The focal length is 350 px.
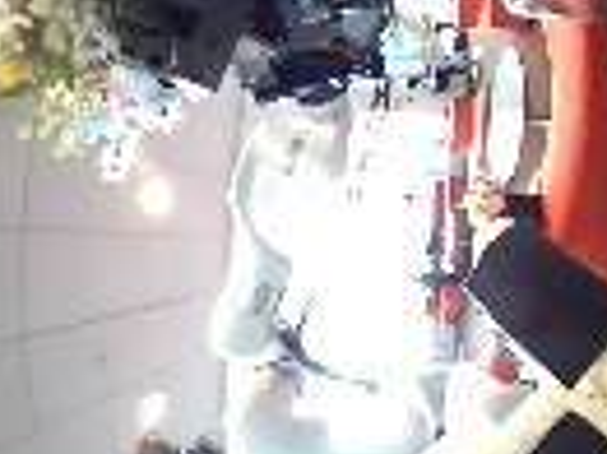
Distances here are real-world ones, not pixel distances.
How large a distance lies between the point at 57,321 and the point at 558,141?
2.317 metres

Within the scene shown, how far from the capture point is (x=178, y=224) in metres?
2.581

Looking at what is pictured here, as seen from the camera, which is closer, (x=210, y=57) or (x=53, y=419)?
(x=210, y=57)

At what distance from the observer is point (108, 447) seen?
71.63 inches

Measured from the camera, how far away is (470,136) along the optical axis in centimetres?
344.7

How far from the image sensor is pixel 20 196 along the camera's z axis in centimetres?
142.8

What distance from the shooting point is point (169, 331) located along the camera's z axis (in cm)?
246.3

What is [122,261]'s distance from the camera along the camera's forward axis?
2.068 m

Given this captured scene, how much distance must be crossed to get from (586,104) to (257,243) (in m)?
0.890

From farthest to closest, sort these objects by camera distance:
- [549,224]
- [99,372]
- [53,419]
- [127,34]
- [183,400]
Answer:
1. [183,400]
2. [99,372]
3. [53,419]
4. [549,224]
5. [127,34]

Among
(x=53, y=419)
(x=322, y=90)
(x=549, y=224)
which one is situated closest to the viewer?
(x=322, y=90)

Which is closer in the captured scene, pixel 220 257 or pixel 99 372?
pixel 99 372

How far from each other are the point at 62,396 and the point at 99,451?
50.4cm

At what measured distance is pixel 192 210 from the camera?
2731 mm

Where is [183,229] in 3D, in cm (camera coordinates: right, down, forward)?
(-92.7, 1.4, 262.5)

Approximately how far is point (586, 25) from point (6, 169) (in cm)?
223.2

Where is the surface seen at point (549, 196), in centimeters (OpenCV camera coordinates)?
(75.7, -10.0, 93.9)

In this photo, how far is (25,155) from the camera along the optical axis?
4.730 feet

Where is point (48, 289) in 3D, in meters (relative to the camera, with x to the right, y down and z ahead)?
(-1.332, 0.313, 1.572)

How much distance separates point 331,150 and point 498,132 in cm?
218.7

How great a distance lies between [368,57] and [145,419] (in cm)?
266.1

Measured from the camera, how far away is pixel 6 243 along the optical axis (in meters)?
1.354
